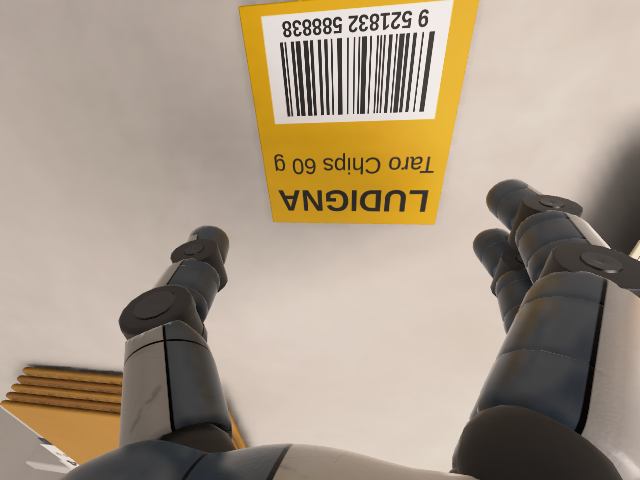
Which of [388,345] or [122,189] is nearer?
[122,189]

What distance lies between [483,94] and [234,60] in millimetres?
154

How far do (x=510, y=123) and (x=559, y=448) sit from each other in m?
0.192

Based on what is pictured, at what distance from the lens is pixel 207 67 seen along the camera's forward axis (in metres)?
0.175

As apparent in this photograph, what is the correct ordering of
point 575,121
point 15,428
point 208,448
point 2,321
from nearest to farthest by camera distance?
point 208,448, point 575,121, point 2,321, point 15,428

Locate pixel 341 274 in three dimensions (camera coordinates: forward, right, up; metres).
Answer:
(0.254, 0.020, -0.032)

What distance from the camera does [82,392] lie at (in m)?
0.403

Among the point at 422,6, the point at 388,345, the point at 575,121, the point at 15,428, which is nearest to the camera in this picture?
the point at 422,6

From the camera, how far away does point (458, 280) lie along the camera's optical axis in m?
0.241

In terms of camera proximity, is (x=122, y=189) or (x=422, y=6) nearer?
(x=422, y=6)

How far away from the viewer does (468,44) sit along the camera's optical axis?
0.151 meters

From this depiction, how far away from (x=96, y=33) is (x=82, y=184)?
12.1 centimetres

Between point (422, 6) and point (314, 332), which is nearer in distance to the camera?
point (422, 6)

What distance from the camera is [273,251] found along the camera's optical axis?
0.249m

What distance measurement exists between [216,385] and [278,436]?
0.486m

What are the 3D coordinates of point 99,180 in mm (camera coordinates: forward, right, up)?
(231, -186, 50)

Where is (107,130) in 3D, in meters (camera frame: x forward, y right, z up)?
(0.206, -0.160, 0.083)

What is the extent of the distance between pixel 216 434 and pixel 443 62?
0.198 metres

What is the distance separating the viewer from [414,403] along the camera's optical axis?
354mm

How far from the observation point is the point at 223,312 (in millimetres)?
304

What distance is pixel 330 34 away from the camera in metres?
0.157

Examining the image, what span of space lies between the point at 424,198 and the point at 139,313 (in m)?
0.185

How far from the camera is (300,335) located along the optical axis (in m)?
0.309
